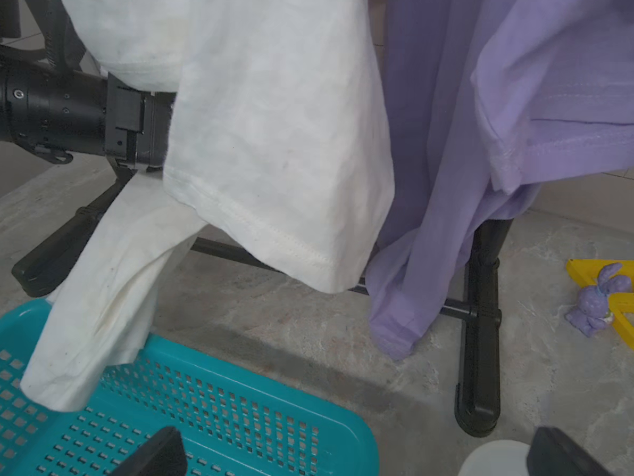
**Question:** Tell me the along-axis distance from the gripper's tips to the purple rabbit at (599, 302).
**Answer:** 0.272 m or so.

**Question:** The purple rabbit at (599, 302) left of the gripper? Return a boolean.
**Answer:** False

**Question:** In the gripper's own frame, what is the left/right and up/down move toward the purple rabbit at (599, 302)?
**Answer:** Move the gripper 0.274 m to the right and 0.153 m down.

